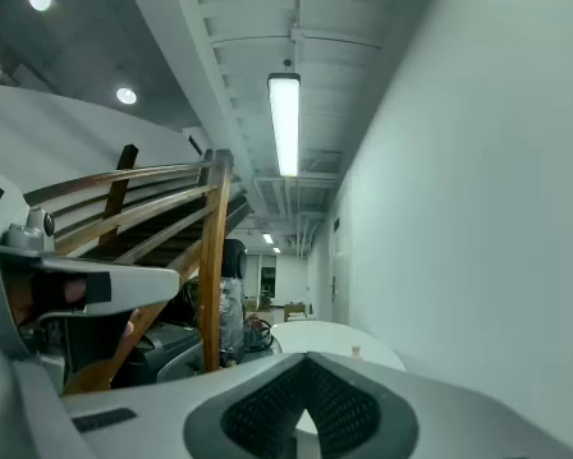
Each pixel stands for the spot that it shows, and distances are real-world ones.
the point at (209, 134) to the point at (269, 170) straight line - 0.9 meters
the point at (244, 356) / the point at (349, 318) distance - 1.5 meters
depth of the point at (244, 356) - 2.0 meters
